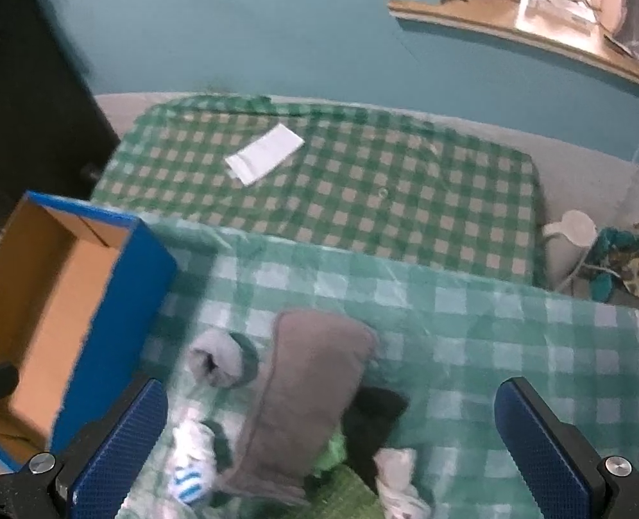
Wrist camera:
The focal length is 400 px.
Find the depth of the point at [423, 316]. Report lengths in inches. Leave out the unit. -> 16.6
Can you tell how far the point at [69, 249] is from the camera in inches? Leave out the unit. -> 19.9
How far away from the viewer does the point at [539, 7] sit in inches? Leave out the unit. -> 25.7
